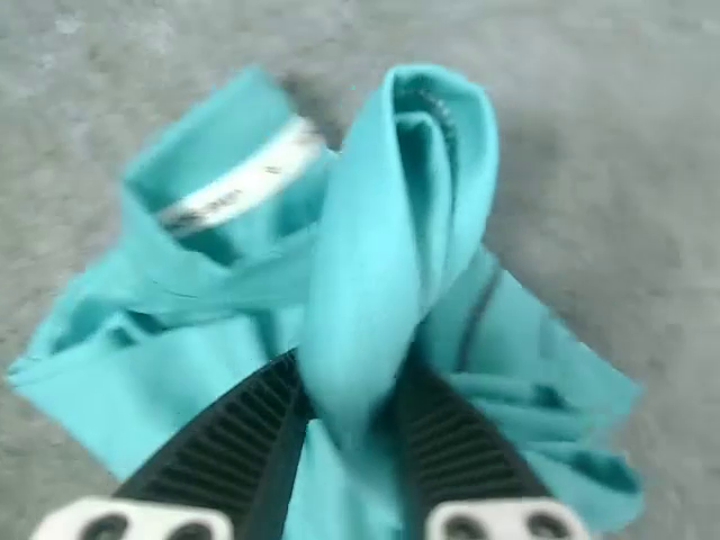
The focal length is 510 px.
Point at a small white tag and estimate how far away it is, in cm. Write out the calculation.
Position in the image: (286, 156)
Edges: (172, 233), (317, 133)
Size in pixels = √((317 − 172)² + (233 − 133)²) = 176 px
Actual size ≈ 5.4 cm
Depth = focal length × actual size ÷ size in pixels = 510 × 5.4 ÷ 176 = 15.6 cm
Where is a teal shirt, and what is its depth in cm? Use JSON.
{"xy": [136, 366], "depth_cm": 15.8}
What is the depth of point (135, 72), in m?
0.167
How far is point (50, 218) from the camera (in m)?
0.168
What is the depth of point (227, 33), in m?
0.169
